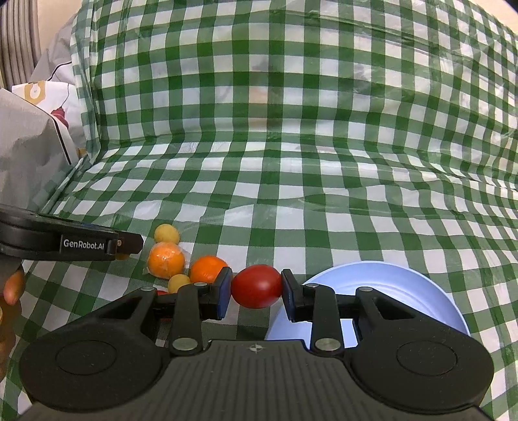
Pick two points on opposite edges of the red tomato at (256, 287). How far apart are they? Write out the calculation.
Actual span ≈ 2.5 cm
Edge pixels: (254, 265), (258, 309)
Span in the image = √((258 − 254)² + (309 − 265)²) = 44 px
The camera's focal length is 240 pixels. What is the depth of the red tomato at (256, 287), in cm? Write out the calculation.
Depth = focal length × actual span ÷ span in the image = 240 × 2.5 ÷ 44 = 13.6 cm
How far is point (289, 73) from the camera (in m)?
0.358
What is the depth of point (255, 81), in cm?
37.1
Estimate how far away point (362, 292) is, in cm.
8.9
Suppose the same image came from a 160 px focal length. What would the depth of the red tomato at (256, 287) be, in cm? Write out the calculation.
Depth = focal length × actual span ÷ span in the image = 160 × 2.5 ÷ 44 = 9.1 cm
